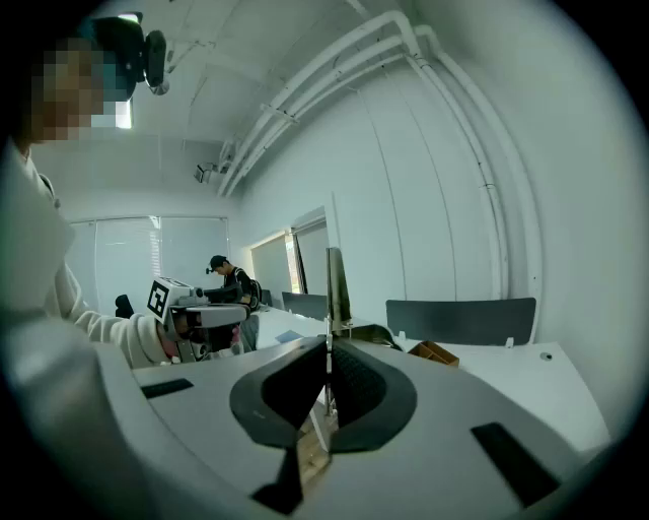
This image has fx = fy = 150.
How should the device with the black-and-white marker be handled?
Hold it steadily, keeping the marker uncovered.
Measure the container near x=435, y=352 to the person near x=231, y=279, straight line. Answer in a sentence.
It comes to 1.91 m.
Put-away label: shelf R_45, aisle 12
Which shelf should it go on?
Shelf R_45
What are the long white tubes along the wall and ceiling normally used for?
Pipes like these normally carry fluids or air, or protect cables, through a building.
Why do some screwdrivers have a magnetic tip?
A magnetic tip holds steel screws in place so they are easier to position and less likely to drop.
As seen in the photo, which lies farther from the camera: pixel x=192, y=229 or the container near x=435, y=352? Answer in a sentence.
Pixel x=192, y=229 lies farther out.
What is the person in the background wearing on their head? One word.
Cap
